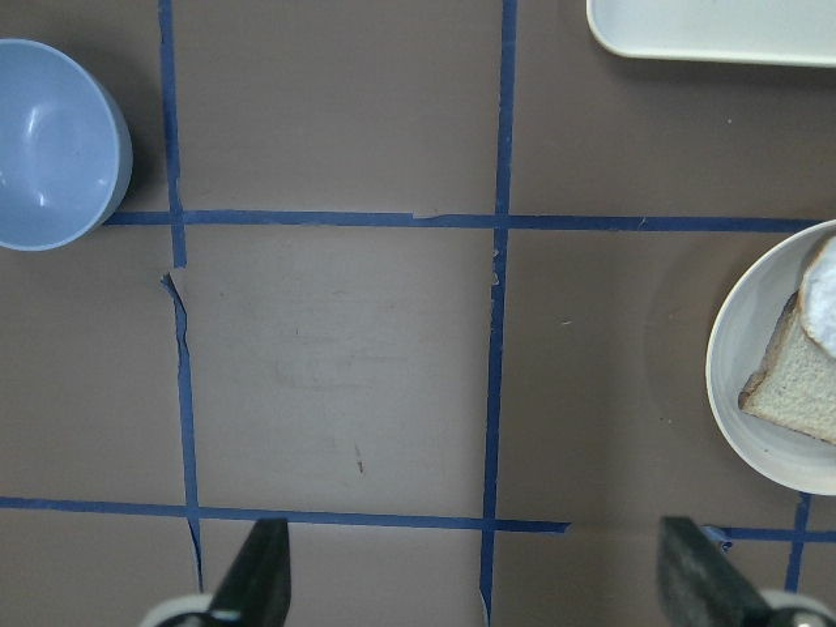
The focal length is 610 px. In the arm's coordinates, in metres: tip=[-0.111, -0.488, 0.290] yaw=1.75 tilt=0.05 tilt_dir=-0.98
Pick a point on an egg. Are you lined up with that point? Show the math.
Egg: at (817, 293)
Going straight down, the gripper lands at: (460, 338)
Offset right in the picture ≈ 0.243 m
Offset up in the picture ≈ 0.033 m
Picture right, in the arm's axes = (cos(yaw), sin(yaw)) = (cos(1.75), sin(1.75)) = (-0.178, 0.984)
Picture up, in the arm's axes = (-sin(yaw), cos(yaw)) = (-0.984, -0.178)
Move = offset right × picture right + offset up × picture up = 0.243 × (-0.178, 0.984) + 0.033 × (-0.984, -0.178) = (-0.076, 0.233) m
New position = tip + move = (-0.111, -0.488) + (-0.076, 0.233) = (-0.187, -0.255) m
Length of the move = √((-0.076)² + 0.233²) = 0.245 m
Lined up (within 0.02 m)? 0.245 ≥ 0.02, so no
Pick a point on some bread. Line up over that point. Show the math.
Bread: at (790, 392)
Going straight down, the gripper lands at: (460, 338)
Offset right in the picture ≈ 0.235 m
Offset up in the picture ≈ -0.038 m
Picture right, in the arm's axes = (cos(yaw), sin(yaw)) = (cos(1.75), sin(1.75)) = (-0.178, 0.984)
Picture up, in the arm's axes = (-sin(yaw), cos(yaw)) = (-0.984, -0.178)
Move = offset right × picture right + offset up × picture up = 0.235 × (-0.178, 0.984) + (-0.038) × (-0.984, -0.178) = (-0.004, 0.238) m
New position = tip + move = (-0.111, -0.488) + (-0.004, 0.238) = (-0.115, -0.250) m
Length of the move = √((-0.004)² + 0.238²) = 0.238 m
Lined up before the move (within 0.02 m)? 0.238 ≥ 0.02, so no
